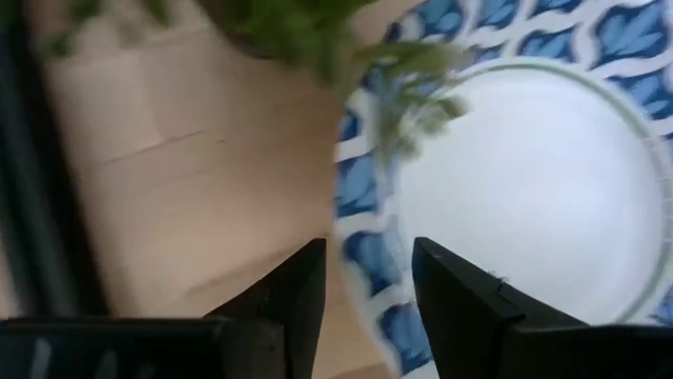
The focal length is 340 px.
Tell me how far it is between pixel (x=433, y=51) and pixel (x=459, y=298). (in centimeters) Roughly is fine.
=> My estimate is 10 cm.
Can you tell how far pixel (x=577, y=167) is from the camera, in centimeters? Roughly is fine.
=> About 17 cm from the camera.
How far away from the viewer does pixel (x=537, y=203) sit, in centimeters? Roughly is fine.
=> The camera is 16 cm from pixel (x=537, y=203).
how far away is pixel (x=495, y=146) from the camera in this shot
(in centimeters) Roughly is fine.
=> Around 16 cm.
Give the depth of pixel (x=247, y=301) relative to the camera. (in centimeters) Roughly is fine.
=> 6 cm from the camera.
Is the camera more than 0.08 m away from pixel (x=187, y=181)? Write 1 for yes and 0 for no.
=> 1
